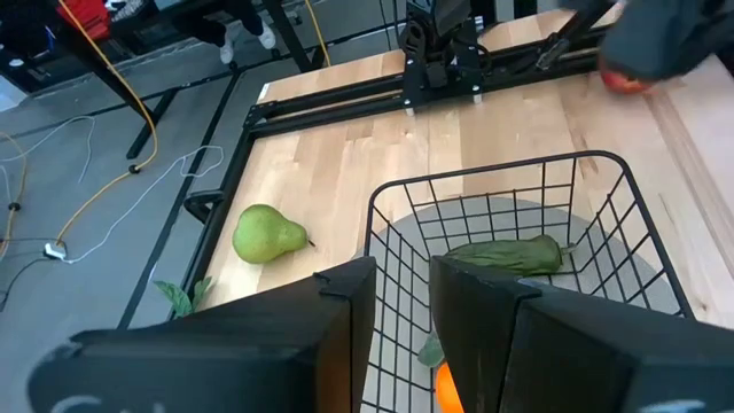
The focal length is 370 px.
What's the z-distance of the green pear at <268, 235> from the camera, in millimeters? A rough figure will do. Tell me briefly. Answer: Roughly 514 mm from the viewpoint.
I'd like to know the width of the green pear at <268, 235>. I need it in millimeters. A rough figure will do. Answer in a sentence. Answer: It's about 83 mm across.
